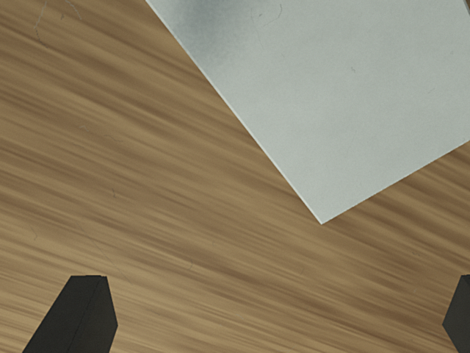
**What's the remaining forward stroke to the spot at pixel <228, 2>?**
38mm

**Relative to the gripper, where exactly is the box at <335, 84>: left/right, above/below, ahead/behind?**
16mm right, then 38mm up, then 38mm forward

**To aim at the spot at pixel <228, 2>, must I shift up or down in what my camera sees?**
Up

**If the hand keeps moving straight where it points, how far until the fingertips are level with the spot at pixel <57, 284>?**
75mm

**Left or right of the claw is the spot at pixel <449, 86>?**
Right

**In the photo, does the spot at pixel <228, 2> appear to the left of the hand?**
Yes

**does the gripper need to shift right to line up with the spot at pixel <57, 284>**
No

